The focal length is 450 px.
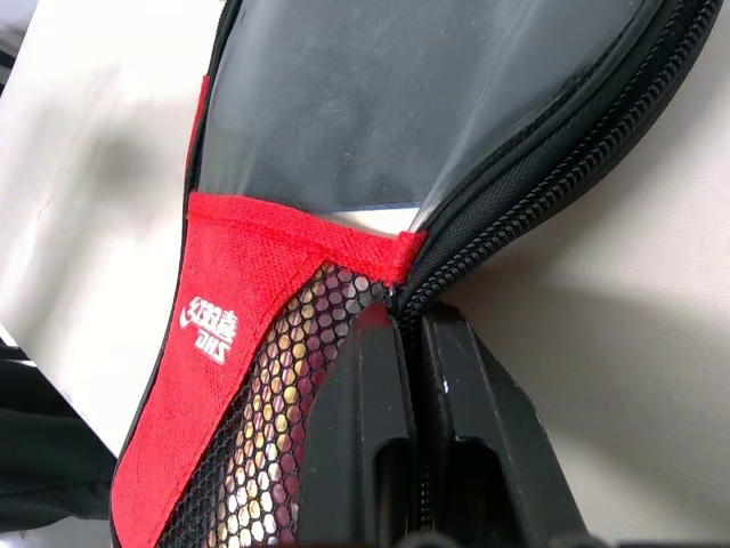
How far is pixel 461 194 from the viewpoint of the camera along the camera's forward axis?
8.2 cm

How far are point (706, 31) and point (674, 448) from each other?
0.073 metres

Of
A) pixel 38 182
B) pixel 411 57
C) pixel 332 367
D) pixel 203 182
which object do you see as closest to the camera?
pixel 332 367

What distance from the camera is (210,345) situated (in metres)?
0.137

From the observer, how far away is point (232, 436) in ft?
0.389

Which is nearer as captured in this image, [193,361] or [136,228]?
[193,361]

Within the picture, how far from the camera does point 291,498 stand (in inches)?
3.72

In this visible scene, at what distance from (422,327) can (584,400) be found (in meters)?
0.040

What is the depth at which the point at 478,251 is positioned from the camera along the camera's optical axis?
80 mm

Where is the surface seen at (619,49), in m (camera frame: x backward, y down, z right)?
(-0.074, -0.037, 0.043)

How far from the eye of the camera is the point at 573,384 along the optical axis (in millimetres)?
93

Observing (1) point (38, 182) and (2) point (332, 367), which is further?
(1) point (38, 182)

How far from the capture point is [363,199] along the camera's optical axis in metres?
0.118

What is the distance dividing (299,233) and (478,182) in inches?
1.94

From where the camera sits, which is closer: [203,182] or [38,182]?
[203,182]

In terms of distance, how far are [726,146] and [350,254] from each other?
0.251 feet

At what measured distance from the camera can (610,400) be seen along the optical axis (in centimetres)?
8.9

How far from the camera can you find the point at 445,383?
2.69 inches

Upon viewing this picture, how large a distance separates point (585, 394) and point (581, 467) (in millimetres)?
15

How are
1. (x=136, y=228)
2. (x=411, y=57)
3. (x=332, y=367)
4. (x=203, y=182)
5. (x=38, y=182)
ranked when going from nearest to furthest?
(x=332, y=367)
(x=411, y=57)
(x=203, y=182)
(x=136, y=228)
(x=38, y=182)

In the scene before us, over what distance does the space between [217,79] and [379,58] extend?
0.085m

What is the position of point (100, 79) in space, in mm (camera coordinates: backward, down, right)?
(-370, -161, -214)

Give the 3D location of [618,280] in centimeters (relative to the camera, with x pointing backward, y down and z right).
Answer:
(-9.2, 0.1, 5.3)
